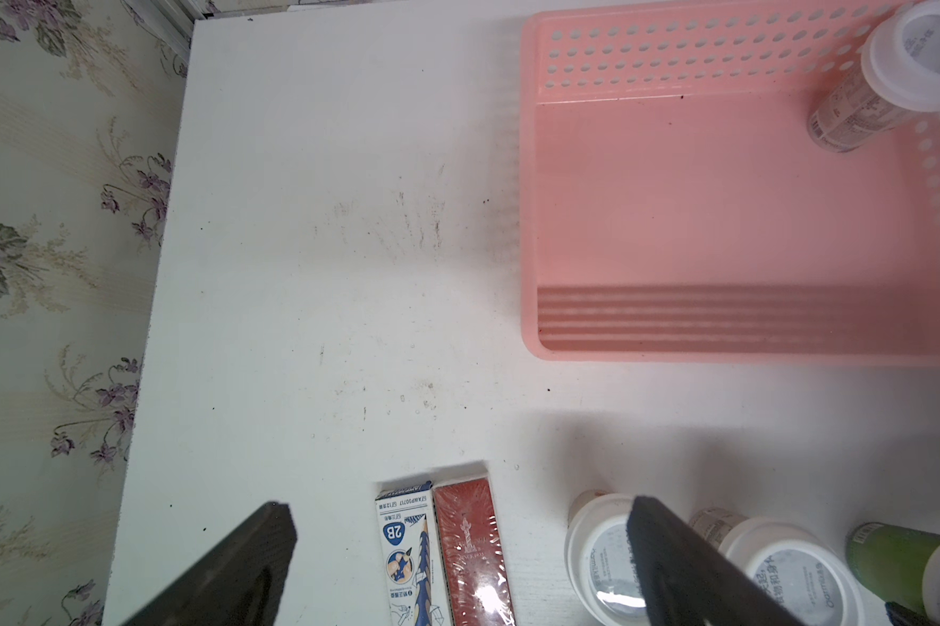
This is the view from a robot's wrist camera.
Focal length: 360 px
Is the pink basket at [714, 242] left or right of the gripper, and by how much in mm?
Right: 221 millimetres.
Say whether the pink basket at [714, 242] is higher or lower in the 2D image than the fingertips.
Higher.
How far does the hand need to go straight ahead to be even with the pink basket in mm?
About 243 millimetres.
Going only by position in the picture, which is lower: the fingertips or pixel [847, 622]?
Pixel [847, 622].
